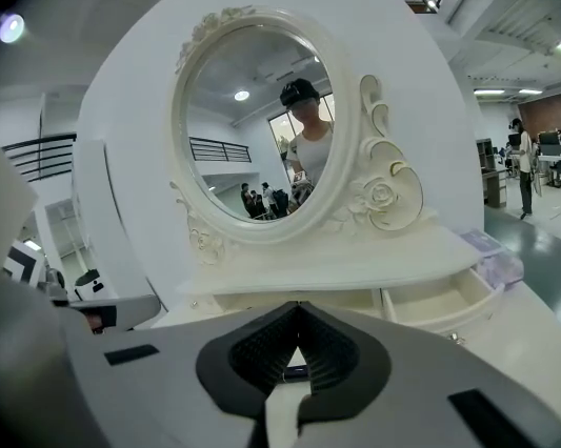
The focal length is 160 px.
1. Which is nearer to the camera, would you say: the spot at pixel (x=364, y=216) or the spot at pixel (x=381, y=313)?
That would be the spot at pixel (x=381, y=313).
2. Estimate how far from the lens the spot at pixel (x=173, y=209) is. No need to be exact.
534 mm or so.
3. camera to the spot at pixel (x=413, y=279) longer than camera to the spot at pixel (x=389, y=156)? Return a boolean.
False
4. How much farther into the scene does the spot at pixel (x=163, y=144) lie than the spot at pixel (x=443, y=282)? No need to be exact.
About 271 mm further away.
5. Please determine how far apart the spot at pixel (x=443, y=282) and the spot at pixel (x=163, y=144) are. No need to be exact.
About 806 mm, straight-line.
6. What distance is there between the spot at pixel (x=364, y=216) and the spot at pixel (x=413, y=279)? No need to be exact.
It's about 153 mm.
